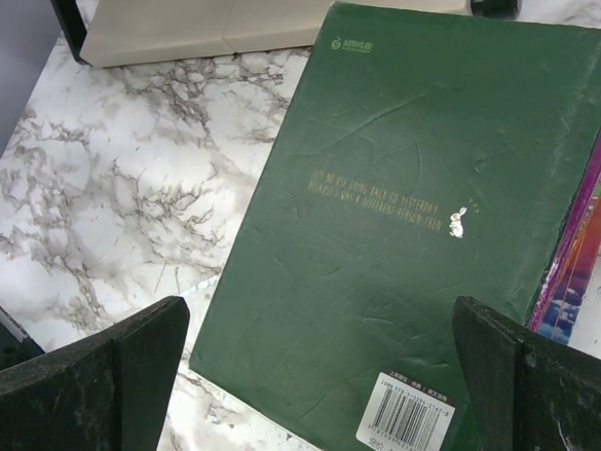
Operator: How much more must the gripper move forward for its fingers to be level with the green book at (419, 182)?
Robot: Roughly 74 mm
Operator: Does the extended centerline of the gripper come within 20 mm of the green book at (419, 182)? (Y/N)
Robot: N
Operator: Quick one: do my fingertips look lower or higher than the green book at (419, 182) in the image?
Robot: Lower
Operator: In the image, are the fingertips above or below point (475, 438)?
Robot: Above
